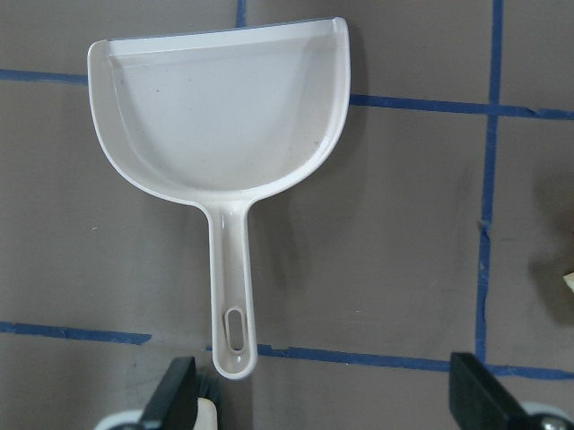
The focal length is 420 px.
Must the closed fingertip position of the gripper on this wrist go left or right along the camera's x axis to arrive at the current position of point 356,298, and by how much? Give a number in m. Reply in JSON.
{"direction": "right", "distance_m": 0.051}

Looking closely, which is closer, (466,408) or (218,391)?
(466,408)

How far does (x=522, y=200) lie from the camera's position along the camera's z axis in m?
0.381

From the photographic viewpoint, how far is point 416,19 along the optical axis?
0.383m

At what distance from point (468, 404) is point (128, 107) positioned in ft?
1.194

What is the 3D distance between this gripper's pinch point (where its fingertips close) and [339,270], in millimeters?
228

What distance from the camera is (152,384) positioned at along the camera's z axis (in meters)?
0.389

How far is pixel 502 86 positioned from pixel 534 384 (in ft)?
0.908

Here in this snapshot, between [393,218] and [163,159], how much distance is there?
219mm

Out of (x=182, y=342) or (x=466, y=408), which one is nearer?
(x=466, y=408)

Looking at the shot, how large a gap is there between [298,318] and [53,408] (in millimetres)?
247

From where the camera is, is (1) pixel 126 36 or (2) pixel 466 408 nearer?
(2) pixel 466 408

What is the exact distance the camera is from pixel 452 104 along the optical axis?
38.3 cm

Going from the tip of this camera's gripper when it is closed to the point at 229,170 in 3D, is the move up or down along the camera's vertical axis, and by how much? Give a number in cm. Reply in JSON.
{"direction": "up", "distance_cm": 10.0}

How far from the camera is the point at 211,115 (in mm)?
387

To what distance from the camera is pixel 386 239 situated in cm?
38.4

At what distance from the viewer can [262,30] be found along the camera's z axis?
0.382m

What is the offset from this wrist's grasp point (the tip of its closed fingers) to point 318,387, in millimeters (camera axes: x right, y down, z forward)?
(16, 101, 225)

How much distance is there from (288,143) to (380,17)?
0.145 m

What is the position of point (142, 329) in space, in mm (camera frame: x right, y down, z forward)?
(-136, 106, 390)

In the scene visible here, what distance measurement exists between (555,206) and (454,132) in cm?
11.5

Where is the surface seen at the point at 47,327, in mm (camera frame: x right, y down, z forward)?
(-228, 105, 392)

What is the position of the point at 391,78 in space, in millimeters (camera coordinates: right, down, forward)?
(96, -128, 385)

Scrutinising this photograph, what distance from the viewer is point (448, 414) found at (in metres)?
0.384

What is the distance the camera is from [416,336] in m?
0.384
